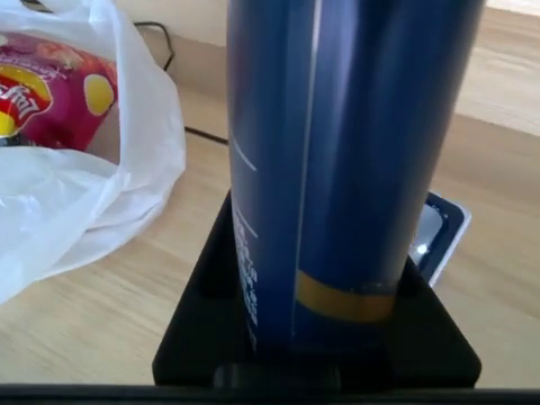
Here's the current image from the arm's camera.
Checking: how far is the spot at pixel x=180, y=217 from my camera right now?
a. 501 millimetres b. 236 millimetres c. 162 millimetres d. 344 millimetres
d. 344 millimetres
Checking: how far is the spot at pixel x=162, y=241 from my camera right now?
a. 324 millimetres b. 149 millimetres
a. 324 millimetres
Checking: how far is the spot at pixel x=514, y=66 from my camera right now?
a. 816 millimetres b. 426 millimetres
b. 426 millimetres
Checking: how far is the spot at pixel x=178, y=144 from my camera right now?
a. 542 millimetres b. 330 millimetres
b. 330 millimetres
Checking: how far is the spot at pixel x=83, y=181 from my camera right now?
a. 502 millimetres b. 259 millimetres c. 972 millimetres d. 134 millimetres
b. 259 millimetres
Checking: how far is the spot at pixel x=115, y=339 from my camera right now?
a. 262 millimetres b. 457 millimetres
a. 262 millimetres
